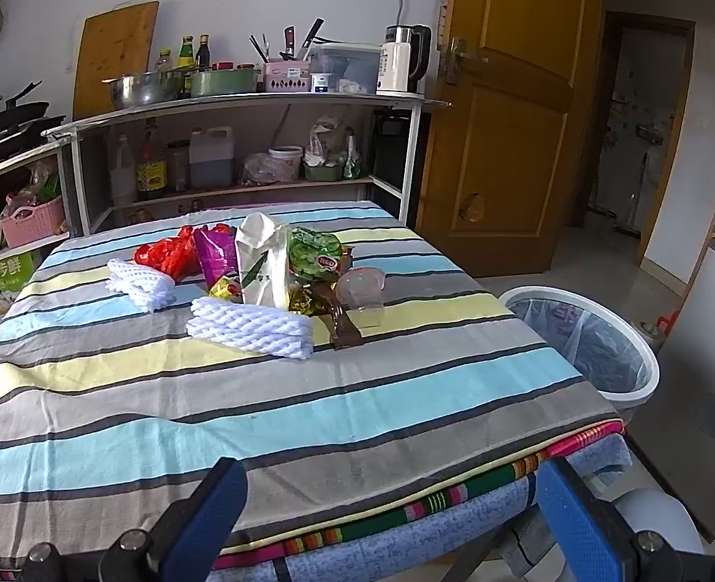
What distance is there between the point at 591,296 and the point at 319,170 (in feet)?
4.483

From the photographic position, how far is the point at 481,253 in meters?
1.546

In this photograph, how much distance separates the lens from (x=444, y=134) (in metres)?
1.236

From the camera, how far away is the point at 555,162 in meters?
1.444

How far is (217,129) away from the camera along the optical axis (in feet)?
3.807

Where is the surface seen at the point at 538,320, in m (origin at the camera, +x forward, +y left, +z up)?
(0.525, -0.273, -0.038)

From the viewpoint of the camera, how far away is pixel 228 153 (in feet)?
3.911

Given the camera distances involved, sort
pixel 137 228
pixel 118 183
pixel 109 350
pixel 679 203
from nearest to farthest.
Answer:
pixel 109 350 → pixel 137 228 → pixel 118 183 → pixel 679 203

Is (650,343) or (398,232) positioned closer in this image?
(398,232)

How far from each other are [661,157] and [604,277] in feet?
7.086

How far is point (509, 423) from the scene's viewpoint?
0.759 feet

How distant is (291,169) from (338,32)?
1.991 ft

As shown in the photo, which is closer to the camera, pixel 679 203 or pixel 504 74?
pixel 504 74

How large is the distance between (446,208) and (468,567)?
1.219 m

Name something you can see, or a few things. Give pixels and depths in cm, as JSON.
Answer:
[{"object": "striped desk", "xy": [249, 417], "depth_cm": 22.7}]

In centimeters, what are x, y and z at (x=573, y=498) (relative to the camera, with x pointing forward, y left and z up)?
(7.5, -5.6, -5.2)

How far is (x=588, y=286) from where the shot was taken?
1.687 metres

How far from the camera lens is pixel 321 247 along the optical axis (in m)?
0.357
